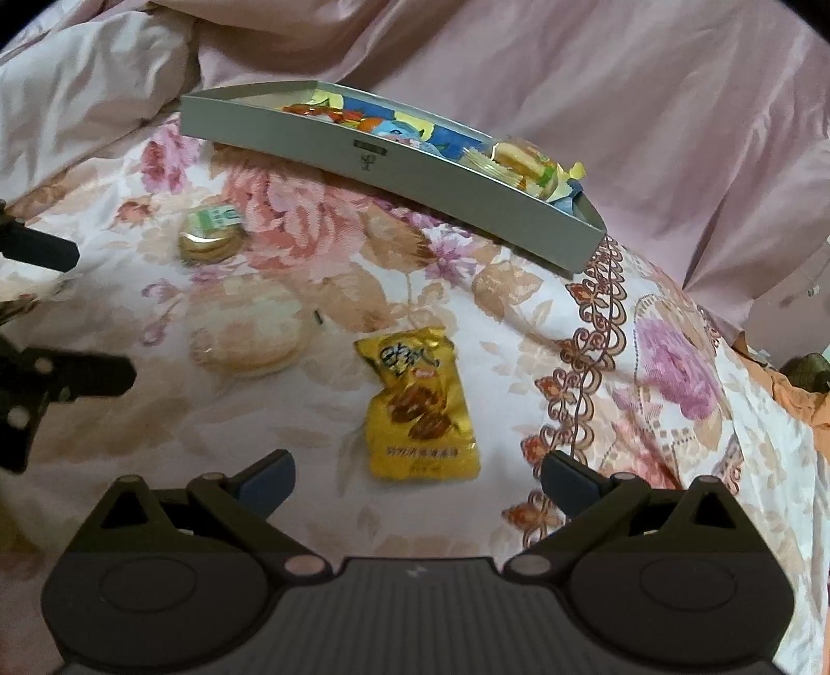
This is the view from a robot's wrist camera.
- Does the glossy yellow foil packet surpass 0.04 meters in width? Answer in JSON.
- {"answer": true}
- Of the floral bedspread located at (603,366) and the glossy yellow foil packet, which has the smaller depth? Answer in JSON.
- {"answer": "glossy yellow foil packet"}
